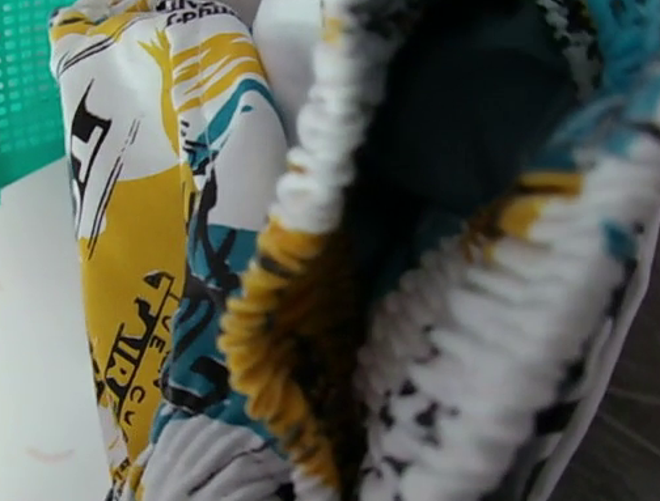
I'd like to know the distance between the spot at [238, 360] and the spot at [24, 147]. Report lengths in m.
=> 0.436 m
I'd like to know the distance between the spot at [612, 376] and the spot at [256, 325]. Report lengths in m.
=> 0.065 m
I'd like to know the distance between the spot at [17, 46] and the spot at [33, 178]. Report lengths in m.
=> 0.309 m
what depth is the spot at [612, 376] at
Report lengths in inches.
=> 3.3 in
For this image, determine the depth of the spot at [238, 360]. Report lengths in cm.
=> 5.6 cm
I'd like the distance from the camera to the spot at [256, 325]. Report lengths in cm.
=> 5.6 cm
